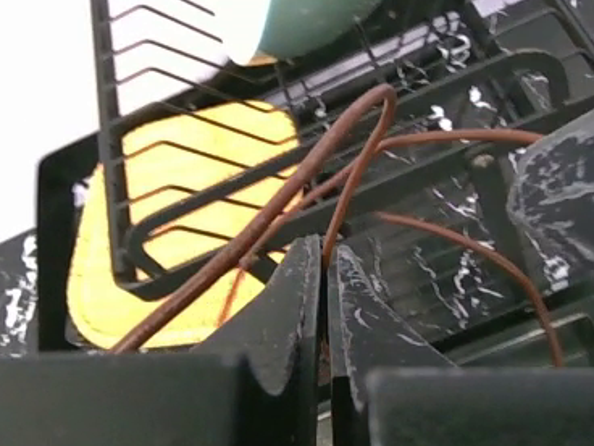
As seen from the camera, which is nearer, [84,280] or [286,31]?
[286,31]

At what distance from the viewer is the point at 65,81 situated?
51.3 centimetres

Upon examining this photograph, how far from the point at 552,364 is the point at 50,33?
16.23 inches

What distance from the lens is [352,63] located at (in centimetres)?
56.3

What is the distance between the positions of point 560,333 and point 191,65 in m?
0.359

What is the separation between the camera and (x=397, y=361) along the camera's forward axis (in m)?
0.083

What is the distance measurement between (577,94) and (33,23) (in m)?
0.396

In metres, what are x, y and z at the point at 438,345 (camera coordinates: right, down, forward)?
(0.020, 0.017, 0.087)

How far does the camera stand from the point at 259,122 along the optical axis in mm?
510

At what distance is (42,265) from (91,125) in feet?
0.419

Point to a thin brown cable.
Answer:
(360, 168)

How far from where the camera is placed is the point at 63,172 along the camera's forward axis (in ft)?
1.920

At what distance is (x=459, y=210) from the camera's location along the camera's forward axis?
47.5cm

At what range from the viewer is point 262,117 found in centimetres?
50.9

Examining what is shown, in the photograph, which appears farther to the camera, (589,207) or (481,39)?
(481,39)

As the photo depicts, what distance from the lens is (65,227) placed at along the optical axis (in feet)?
1.890

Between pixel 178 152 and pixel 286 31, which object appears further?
pixel 178 152

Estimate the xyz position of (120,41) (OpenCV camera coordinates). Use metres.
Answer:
(-0.139, -0.144, 0.498)
